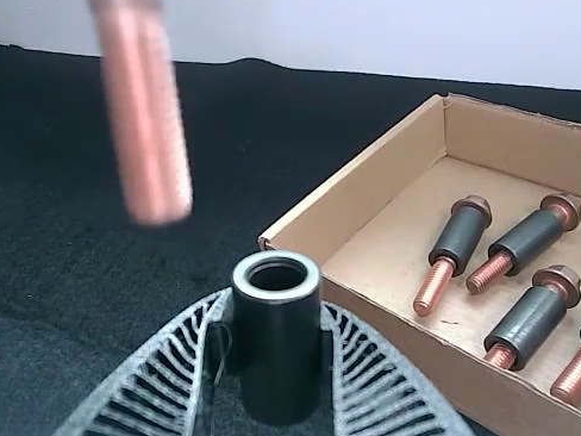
Actual length of the dark sleeve at (276, 343), please. (in millimeters) Leave out the unit.
42
So how far is the dark sleeve at (276, 343) from the open cardboard box at (350, 187)? (in millimeters) Leave out the unit.
169
Let's figure out how wide the dark sleeve at (276, 343) is. (in millimeters) Leave out the unit.
19
